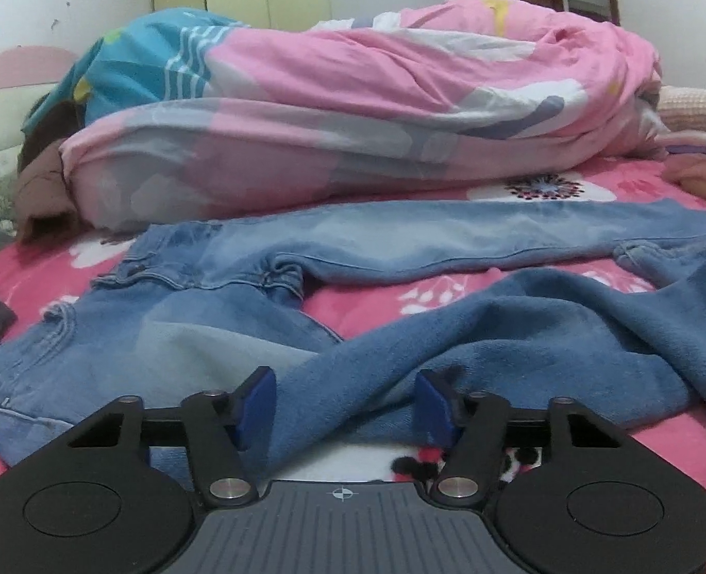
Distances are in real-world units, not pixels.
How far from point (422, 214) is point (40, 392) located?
0.396 m

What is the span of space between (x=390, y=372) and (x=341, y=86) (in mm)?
388

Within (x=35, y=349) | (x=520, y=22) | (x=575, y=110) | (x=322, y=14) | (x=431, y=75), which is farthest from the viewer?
(x=322, y=14)

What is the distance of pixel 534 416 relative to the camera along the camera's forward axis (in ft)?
0.295

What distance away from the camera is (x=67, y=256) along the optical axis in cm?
46.3

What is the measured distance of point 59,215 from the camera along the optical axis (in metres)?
0.465

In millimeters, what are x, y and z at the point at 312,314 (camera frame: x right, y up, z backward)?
(-27, -18, -258)

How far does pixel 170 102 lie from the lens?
447 mm

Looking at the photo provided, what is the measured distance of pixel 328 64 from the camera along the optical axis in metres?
0.427

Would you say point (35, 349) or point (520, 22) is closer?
point (35, 349)

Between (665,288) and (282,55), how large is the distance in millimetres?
490

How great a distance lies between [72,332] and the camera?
221 millimetres

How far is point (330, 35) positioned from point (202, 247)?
0.369 meters

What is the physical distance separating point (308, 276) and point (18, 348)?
23.8 centimetres

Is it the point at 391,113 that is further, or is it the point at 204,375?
the point at 391,113

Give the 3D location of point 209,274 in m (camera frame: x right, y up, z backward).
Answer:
(-0.118, 0.010, -0.303)

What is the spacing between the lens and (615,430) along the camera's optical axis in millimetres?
73

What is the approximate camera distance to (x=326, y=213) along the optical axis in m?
0.439

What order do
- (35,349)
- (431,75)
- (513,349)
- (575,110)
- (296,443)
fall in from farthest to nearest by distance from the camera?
(575,110), (431,75), (35,349), (513,349), (296,443)

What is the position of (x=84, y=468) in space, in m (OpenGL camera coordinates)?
(-0.054, -0.037, -0.058)

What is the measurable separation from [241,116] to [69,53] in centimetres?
127.6

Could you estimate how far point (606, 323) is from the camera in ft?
0.658

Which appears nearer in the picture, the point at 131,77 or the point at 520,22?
the point at 131,77
